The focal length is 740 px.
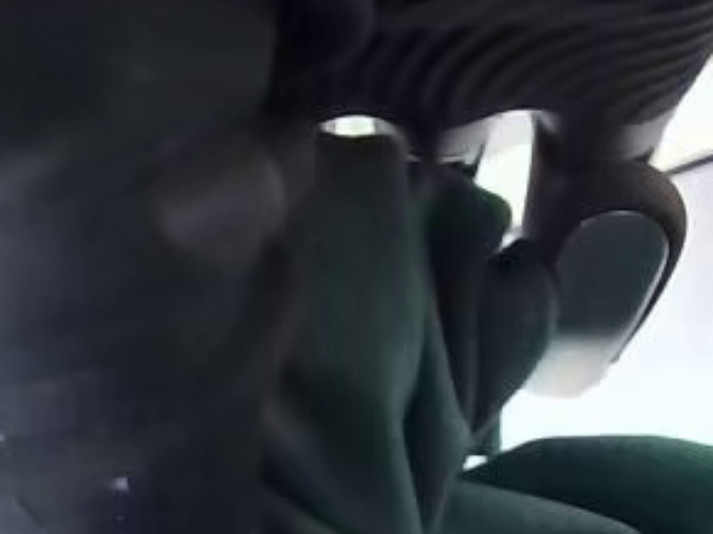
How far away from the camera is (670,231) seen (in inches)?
4.14

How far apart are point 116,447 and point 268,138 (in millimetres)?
26

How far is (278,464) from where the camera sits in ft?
0.233

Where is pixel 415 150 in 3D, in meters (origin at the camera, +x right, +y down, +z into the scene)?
(0.006, -0.011, 0.076)

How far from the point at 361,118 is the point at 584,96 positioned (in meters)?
0.024

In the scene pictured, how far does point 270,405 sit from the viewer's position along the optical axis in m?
0.066

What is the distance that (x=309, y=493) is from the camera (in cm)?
7.3

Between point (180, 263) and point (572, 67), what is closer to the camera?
point (180, 263)

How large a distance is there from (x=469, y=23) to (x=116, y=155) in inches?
1.36

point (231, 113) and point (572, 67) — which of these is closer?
point (231, 113)

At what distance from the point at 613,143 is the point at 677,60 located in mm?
13

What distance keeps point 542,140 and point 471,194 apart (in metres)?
0.013

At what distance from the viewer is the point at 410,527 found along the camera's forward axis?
0.077m

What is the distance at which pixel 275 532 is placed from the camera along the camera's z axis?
7.1 cm

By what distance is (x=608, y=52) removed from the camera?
0.076m

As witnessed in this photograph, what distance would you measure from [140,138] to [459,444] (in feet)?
0.183

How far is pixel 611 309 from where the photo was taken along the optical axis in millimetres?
108

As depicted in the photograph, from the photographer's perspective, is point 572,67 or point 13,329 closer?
point 13,329

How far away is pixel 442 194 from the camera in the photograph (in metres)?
0.079

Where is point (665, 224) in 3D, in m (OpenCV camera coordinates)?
(0.042, -0.006, 0.103)

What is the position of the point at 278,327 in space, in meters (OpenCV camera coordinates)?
(-0.007, 0.005, 0.062)
